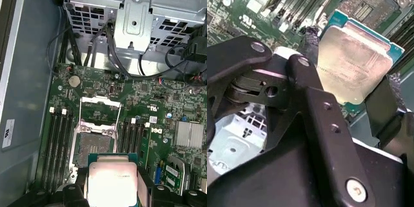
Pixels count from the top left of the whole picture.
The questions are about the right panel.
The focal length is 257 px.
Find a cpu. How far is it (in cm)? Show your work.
Pixel: (355, 60)
Endpoints: (318, 43), (379, 81)
Size in pixels = √((379 − 318)² + (81 − 43)²) = 72 px
True size ≈ 4.2 cm
Distance from the camera = focal length × true size ÷ size in pixels = 257 × 4.2 ÷ 72 = 15.0 cm
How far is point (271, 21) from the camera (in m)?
0.267
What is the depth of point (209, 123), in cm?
6.4
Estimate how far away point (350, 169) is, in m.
0.067
